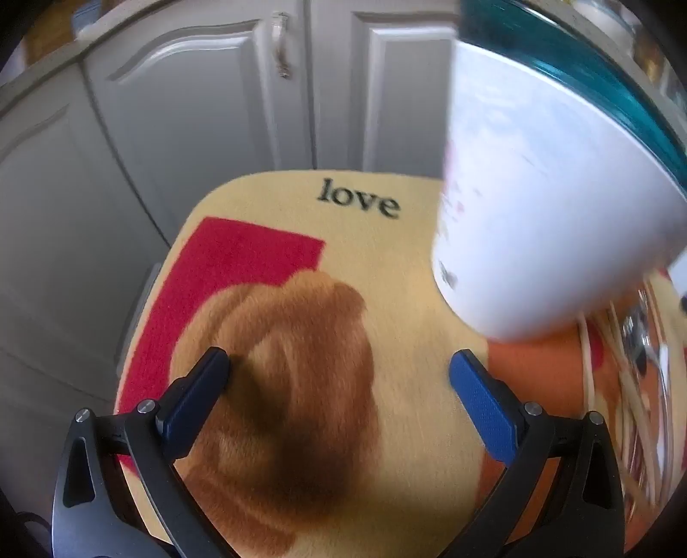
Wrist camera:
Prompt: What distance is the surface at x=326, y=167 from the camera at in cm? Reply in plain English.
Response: Estimated at 32.5 cm.

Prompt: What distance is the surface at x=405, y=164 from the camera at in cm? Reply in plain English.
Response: Estimated at 32.4 cm.

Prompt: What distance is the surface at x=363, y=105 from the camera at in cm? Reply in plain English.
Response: Estimated at 25.8 cm.

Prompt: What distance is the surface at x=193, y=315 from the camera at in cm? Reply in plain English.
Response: Estimated at 11.2 cm.

